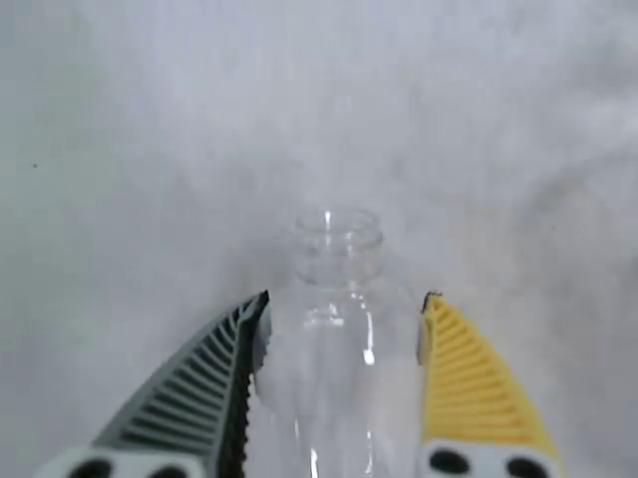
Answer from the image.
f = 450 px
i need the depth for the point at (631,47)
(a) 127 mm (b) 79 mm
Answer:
(a)
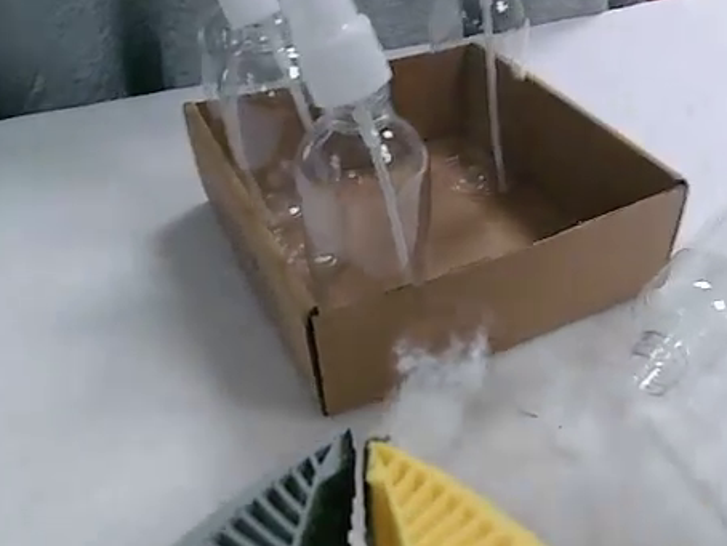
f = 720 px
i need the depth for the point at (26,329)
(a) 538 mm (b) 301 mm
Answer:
(b)
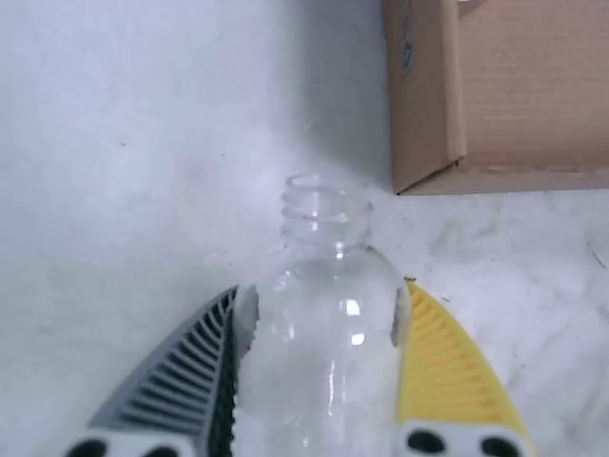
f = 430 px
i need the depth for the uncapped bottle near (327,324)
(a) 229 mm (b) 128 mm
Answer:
(b)
